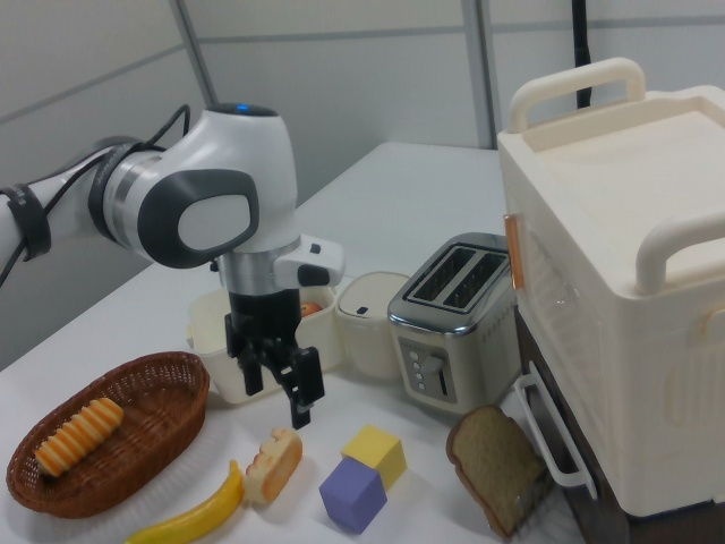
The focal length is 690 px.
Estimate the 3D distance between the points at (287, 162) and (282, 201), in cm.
3.6
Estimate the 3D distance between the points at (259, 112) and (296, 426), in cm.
34.0
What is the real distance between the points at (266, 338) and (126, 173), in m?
0.218
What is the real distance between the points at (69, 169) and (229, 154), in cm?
15.9
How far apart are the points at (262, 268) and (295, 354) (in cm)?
10.4
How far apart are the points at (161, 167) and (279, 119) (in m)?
0.119
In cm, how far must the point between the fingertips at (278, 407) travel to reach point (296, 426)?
5.1
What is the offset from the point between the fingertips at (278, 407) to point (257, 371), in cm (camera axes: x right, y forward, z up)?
-2.7, 2.0, 3.9
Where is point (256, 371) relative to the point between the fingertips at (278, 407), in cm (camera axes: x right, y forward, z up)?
-2.8, 1.9, 3.9
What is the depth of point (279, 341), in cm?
71.9
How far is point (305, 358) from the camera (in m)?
0.704
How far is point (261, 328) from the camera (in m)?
0.704
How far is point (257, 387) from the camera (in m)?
0.822
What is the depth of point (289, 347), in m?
0.727
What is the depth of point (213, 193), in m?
0.583
